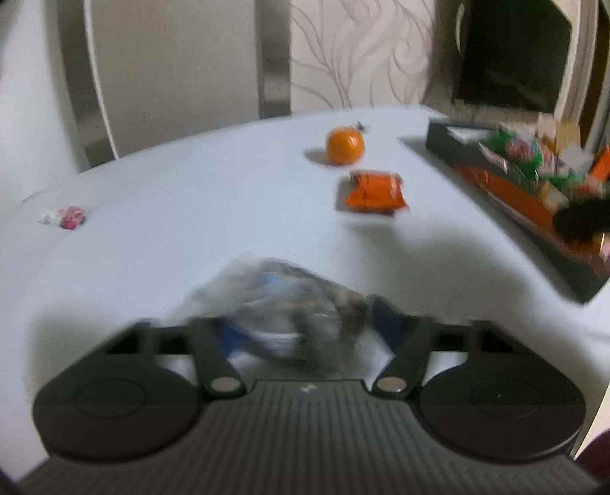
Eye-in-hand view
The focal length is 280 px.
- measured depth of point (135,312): 0.16 m
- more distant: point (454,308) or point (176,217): Point (176,217)
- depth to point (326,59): 0.51 m
